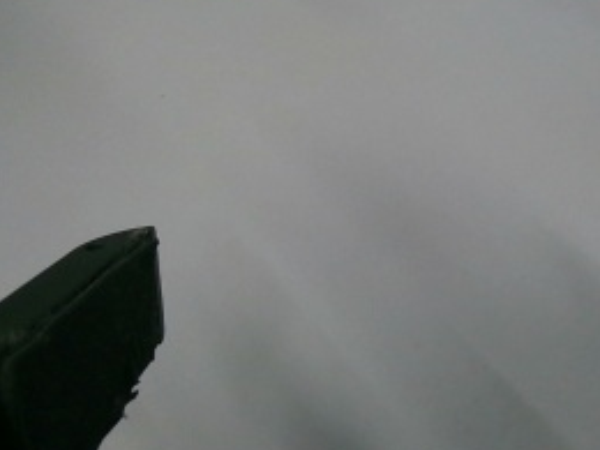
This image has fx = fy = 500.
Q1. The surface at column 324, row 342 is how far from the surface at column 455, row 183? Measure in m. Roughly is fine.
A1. 0.07 m

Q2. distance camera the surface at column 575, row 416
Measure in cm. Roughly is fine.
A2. 12 cm

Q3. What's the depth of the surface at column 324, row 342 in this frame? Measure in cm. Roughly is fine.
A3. 14 cm

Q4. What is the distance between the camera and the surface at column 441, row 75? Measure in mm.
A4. 190 mm

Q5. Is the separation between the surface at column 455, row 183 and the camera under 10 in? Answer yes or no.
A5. yes

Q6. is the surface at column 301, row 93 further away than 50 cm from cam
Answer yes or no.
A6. no

